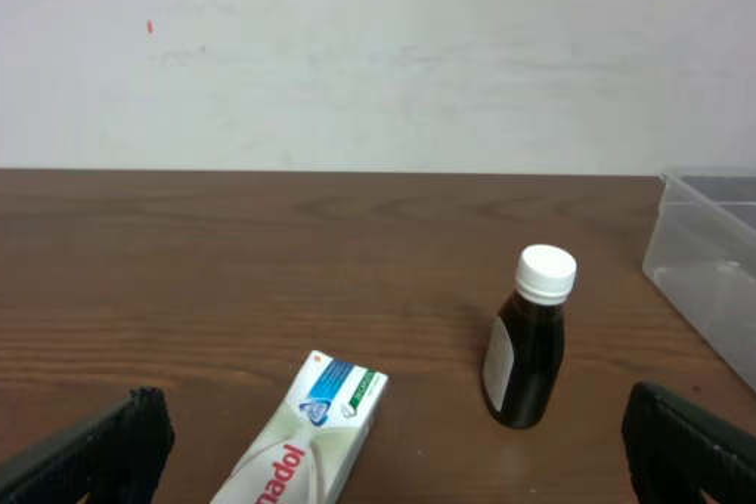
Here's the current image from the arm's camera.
[request] From the gripper's perspective, how far above or below its aim is the toothpaste box at [291, 469]?
Options: up 13 cm | down 13 cm
[reply] down 13 cm
[request] Measure how far the dark bottle at [524, 349] is from the gripper's fingertips.
Options: 35 cm | 19 cm | 65 cm | 119 cm
[reply] 19 cm
[request] do i go right to grab the toothpaste box at [291, 469]?
Options: No | Yes
[reply] No
[request] Would the hand remain short of the container at [747, 266] following a 9 cm forward move along its axis?
Options: Yes | No
[reply] Yes
[request] The toothpaste box at [291, 469] — depth?
Options: 11 cm | 23 cm | 47 cm | 6 cm
[reply] 23 cm
[request] hmm, the container at [747, 266]... left of my hand or right?
Options: right | left
[reply] right
